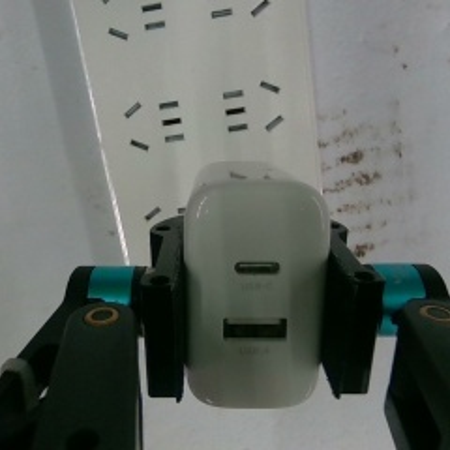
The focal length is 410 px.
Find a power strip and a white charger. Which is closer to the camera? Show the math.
Power strip: pixel (197, 64), depth ≈ 15.4 cm
White charger: pixel (255, 220), depth ≈ 8.2 cm
Compare the depths: 8.2 < 15.4
Closer: white charger
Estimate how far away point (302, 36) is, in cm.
15.1
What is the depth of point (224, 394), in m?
0.091
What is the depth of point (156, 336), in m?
0.080
